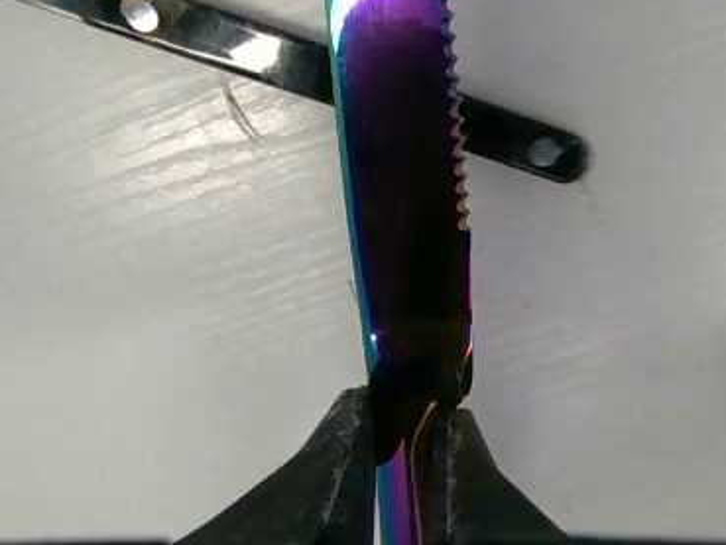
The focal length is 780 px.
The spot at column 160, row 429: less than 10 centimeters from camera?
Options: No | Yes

No

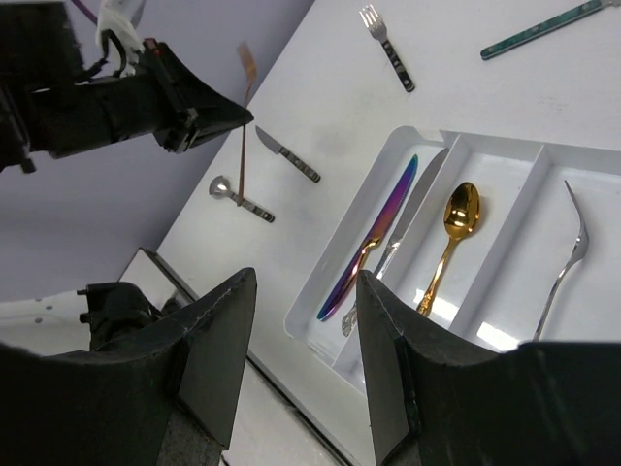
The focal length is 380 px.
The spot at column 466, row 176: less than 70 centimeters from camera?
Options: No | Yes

Yes

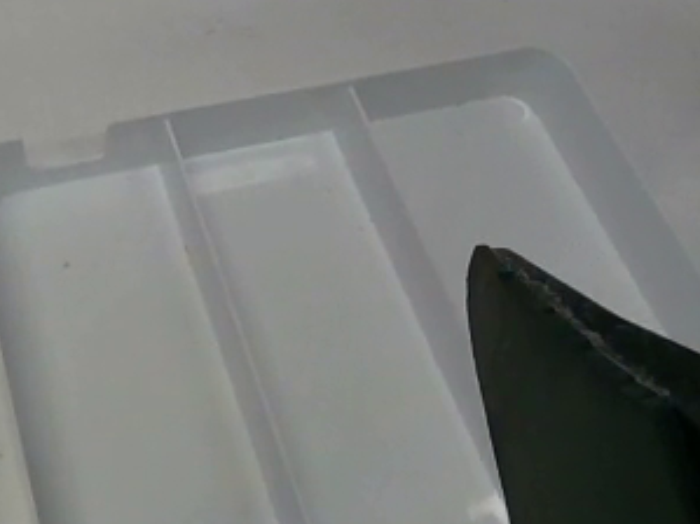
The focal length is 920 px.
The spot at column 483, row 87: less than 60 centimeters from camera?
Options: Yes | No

Yes

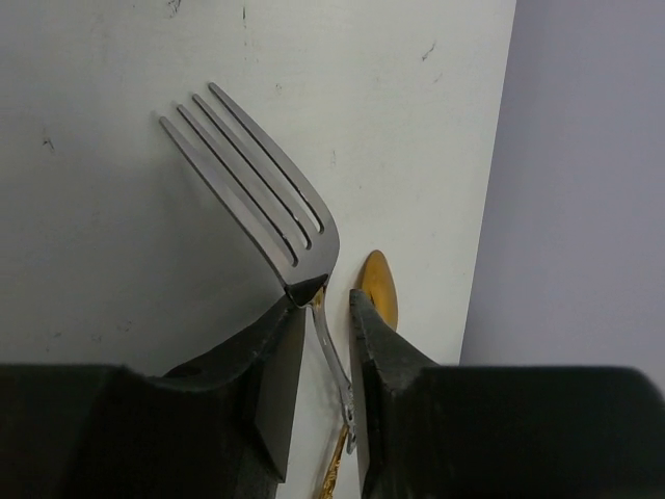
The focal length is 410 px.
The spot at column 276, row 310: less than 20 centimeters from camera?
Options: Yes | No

Yes

